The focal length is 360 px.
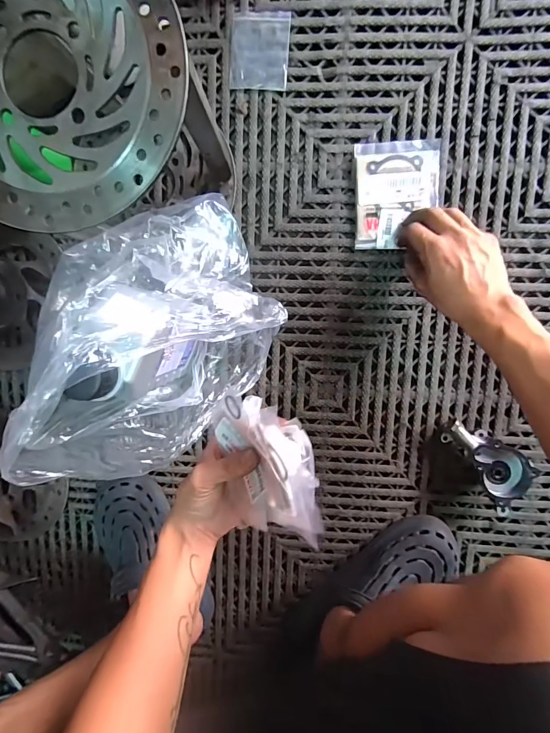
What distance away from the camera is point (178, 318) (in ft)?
0.983

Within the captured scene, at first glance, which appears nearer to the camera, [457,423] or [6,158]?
[6,158]

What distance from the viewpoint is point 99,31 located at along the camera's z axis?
10.11 inches

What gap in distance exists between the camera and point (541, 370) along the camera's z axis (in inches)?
12.68

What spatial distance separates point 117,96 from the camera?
0.865ft

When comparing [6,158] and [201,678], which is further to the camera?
[201,678]

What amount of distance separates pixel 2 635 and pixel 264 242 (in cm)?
70.9

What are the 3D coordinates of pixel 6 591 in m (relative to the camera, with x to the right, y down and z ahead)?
(-0.425, 0.356, 0.576)

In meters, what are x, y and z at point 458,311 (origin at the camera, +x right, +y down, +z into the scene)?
(0.196, -0.059, 0.389)

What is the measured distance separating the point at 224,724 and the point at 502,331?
70.1 cm

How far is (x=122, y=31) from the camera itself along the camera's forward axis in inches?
10.08

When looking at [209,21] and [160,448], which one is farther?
[209,21]

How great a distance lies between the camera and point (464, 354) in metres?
0.484

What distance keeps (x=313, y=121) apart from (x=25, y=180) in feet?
1.128

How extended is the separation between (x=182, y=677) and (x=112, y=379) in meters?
0.265

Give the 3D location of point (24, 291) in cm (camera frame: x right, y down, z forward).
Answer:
(-35.2, -10.6, 51.2)

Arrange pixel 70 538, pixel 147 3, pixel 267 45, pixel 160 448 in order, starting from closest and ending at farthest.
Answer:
1. pixel 147 3
2. pixel 160 448
3. pixel 267 45
4. pixel 70 538

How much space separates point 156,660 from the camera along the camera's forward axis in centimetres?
31.3

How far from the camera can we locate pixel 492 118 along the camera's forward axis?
0.445 metres

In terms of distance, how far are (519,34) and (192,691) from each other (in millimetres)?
1019

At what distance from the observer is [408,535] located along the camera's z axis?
49.6cm

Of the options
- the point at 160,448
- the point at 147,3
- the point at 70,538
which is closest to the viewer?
the point at 147,3

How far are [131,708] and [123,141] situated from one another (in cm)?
44.0
